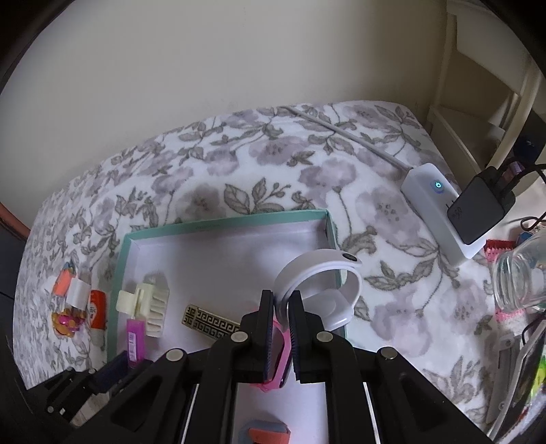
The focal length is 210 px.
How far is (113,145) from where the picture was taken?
349 millimetres

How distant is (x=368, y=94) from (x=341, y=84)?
0.06 meters

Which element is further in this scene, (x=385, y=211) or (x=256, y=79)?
(x=256, y=79)

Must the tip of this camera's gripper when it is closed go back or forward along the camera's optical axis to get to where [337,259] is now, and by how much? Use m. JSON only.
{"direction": "back", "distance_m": 0.019}

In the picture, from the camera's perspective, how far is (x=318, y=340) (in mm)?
75

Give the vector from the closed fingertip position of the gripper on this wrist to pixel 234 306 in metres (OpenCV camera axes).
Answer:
(-0.039, 0.023, 0.050)

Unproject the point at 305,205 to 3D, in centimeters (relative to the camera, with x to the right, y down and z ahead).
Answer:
(3.0, -3.6, 21.7)

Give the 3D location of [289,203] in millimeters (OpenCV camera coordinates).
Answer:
(14, -40, 221)

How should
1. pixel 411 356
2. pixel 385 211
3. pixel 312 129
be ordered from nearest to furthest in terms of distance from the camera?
pixel 411 356 < pixel 385 211 < pixel 312 129

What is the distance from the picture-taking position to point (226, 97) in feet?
1.01

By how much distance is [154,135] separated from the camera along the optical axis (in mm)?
349

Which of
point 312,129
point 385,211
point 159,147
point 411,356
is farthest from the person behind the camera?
point 159,147

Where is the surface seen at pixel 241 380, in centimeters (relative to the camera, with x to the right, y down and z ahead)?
(-1.3, 5.2, 6.5)

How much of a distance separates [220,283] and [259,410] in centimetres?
12.3

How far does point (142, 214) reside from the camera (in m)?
0.25

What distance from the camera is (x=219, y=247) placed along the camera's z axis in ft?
0.68

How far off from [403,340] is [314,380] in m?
0.13

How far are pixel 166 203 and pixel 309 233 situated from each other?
189 mm

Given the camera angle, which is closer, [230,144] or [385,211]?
[385,211]

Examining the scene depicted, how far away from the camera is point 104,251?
0.784ft

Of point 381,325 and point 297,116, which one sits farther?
point 297,116

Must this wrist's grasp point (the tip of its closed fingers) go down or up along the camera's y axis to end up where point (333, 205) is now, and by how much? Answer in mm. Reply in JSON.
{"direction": "up", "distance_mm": 73}

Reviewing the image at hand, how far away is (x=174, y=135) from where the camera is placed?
1.068ft

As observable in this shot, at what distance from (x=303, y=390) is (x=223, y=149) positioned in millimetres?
305

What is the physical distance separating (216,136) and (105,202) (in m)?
0.24

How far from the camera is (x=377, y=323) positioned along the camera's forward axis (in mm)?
157

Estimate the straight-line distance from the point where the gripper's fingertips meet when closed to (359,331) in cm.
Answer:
8.5
